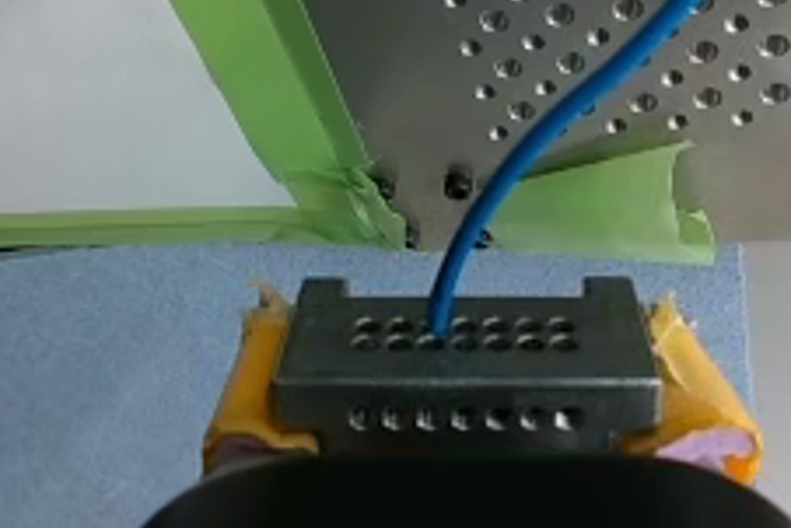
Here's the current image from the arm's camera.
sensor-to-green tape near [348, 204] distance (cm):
41.1
